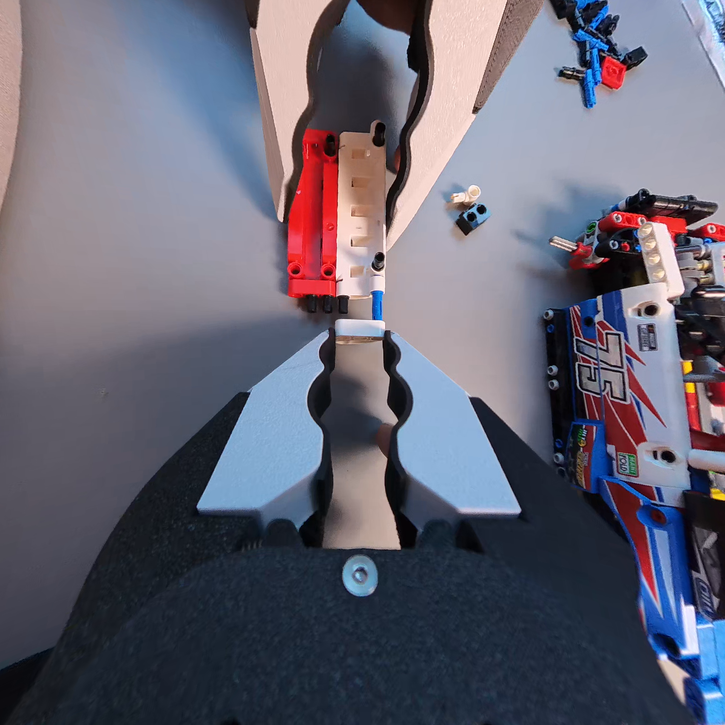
Please estimate how far the racing car model at column 635, row 392 lies from the point at column 32, row 653. I need it in meters. Leave out the unit.
0.273
depth from camera for the printed sheet at column 710, row 47
I need it in meters. Leave out the unit.
0.229
From where this photo was taken, how far away is the racing car model at column 635, row 392 (meters)? Leave out the unit.
0.138
Is the point at column 655, row 13 in excess of 0.1 m from the lens? Reply YES or NO.
YES
Camera-to-point at column 522, row 547 range (meters)? Leave out the unit.
0.057
The point at column 680, row 127 vs the point at column 312, row 279, which is nearer the lens?
point at column 312, row 279
How far from the camera would you say the point at column 515, row 345 is (meters)? Leave out the unit.
0.174
Is the gap between the camera and the point at column 32, row 653 smaller than 0.21 m? Reply YES or NO.
YES
